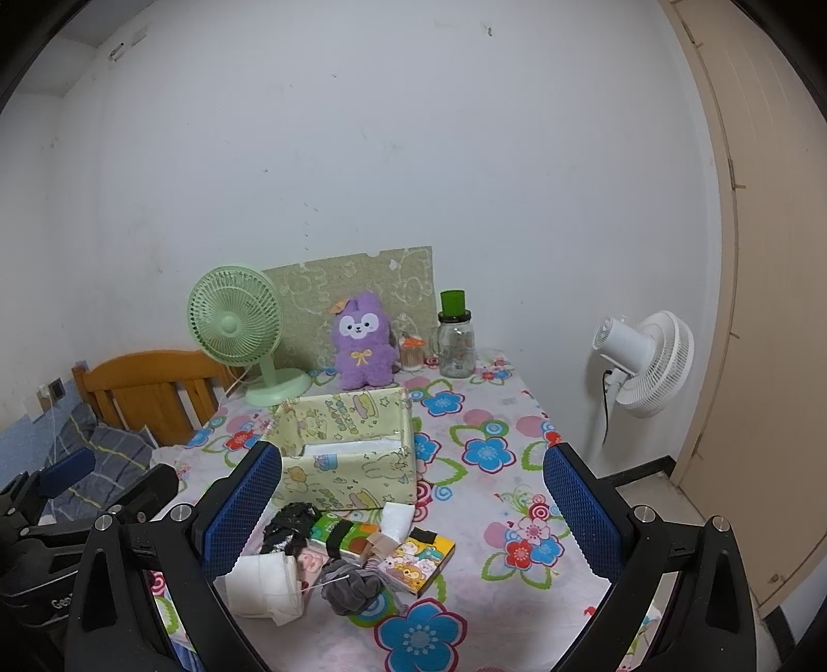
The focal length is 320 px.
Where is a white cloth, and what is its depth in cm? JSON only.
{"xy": [262, 586], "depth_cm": 22.8}
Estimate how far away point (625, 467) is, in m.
1.044
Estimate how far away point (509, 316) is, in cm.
79.7
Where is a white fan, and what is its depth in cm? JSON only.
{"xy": [650, 355], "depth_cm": 62.3}
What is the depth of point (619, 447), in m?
0.999
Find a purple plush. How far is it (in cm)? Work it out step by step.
Position in the image: (360, 334)
Endpoints: (334, 345), (389, 336)
Span in the image = sqrt((389 - 334)**2 + (345 - 336)**2) = 56 px
True span ~ 12.7 cm
Distance = focal length * true span / span in the image = 320 * 12.7 / 56 = 72.6 cm
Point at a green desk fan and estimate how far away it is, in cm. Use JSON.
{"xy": [233, 306], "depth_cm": 54.2}
